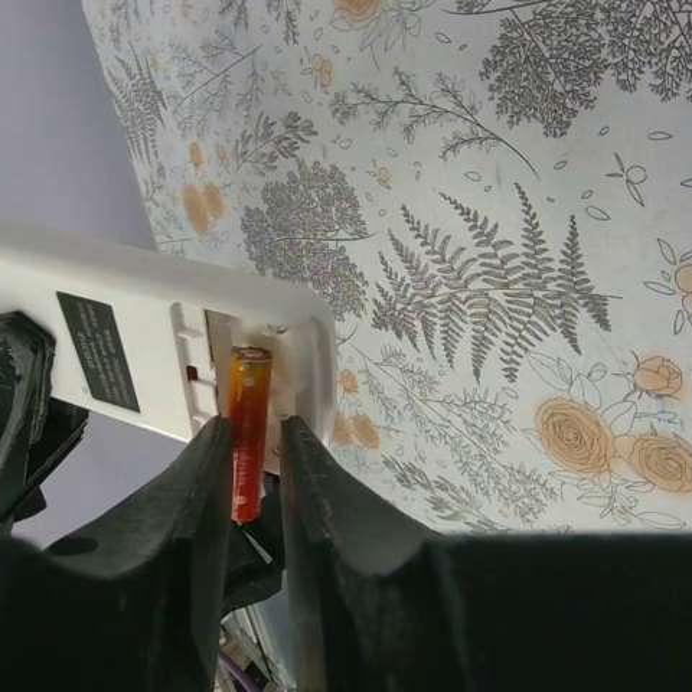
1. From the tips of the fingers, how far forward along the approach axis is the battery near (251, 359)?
Looks like 0.006 m.
